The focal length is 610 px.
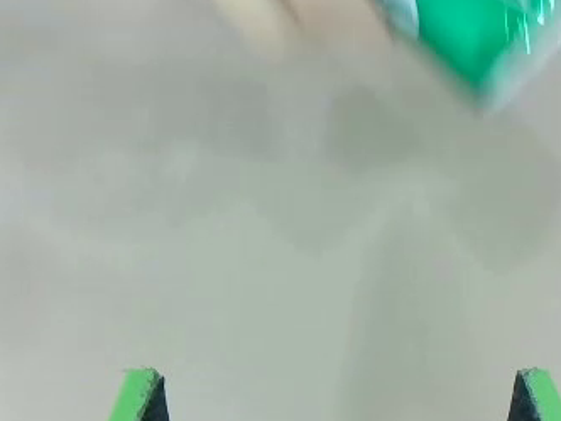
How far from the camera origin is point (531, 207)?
0.862ft

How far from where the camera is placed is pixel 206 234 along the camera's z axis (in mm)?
288

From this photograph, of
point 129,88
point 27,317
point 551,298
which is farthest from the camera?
point 27,317

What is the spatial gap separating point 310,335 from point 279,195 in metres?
0.068

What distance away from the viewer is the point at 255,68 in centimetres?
27.6

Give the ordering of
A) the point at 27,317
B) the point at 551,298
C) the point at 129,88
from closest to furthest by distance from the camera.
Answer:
the point at 551,298 → the point at 129,88 → the point at 27,317

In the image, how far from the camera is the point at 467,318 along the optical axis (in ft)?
0.895

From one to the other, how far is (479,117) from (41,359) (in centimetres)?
25.7

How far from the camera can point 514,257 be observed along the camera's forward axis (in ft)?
0.874

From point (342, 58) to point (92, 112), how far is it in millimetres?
125

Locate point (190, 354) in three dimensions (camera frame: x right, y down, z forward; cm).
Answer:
(-4.6, 7.1, 29.6)

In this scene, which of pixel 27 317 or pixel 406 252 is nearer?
pixel 406 252

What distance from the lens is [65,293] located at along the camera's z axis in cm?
30.4

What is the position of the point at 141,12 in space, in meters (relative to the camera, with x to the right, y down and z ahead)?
(-0.069, -0.096, 0.282)

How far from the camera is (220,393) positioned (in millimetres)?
296

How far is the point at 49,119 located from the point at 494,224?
0.224 meters

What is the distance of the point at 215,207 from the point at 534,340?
16.5 cm

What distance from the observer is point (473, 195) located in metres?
0.267

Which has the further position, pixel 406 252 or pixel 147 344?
pixel 147 344

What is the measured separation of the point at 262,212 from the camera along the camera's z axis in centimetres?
28.3

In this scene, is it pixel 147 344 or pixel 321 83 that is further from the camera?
pixel 147 344

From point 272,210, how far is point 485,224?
9.8cm

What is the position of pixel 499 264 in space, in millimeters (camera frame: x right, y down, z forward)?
(101, 25, 268)
